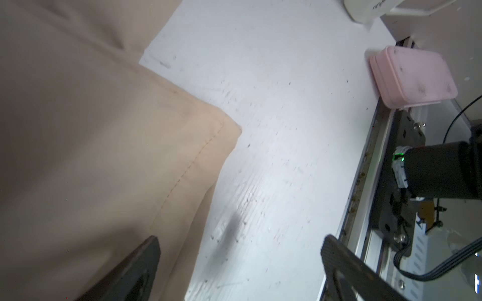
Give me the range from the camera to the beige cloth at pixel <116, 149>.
Approx. 11.3cm
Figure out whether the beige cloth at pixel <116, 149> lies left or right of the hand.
Left
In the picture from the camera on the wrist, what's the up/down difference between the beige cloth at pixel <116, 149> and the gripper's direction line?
3.5cm up
